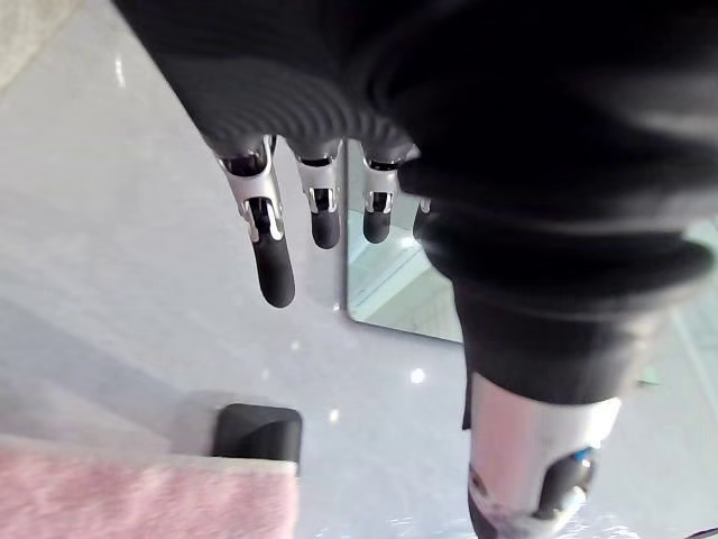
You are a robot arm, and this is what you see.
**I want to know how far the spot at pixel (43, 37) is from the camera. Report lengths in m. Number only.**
0.245

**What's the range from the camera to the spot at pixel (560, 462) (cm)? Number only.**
7.2

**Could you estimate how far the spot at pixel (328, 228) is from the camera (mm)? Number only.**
172

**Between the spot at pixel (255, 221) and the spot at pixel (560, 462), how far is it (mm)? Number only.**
120

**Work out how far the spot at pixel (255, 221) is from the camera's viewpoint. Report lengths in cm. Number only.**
13.2

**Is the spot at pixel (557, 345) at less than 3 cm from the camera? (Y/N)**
N

